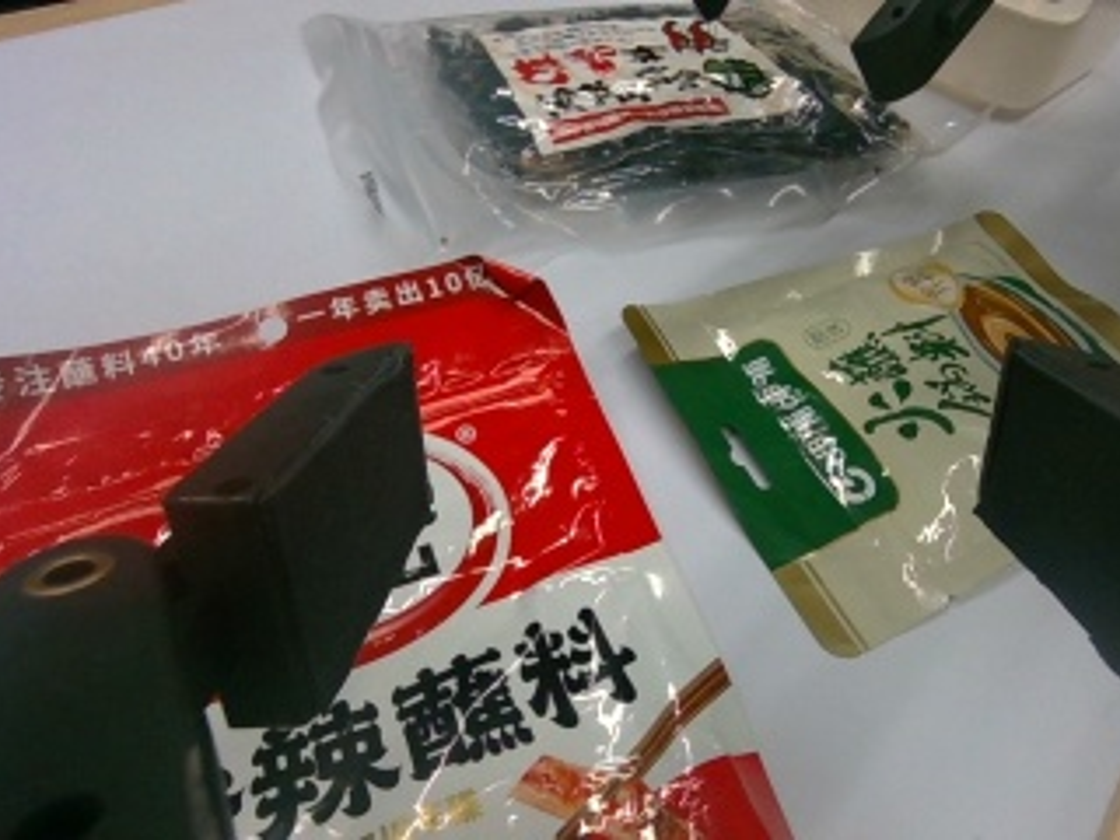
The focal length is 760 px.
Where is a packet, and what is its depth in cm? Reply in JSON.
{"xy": [600, 124], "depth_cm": 30.9}
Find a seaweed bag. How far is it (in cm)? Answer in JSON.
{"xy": [824, 365], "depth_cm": 25.3}
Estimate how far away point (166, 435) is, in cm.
19.5
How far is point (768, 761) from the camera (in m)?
0.175
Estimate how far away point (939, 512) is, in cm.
22.3
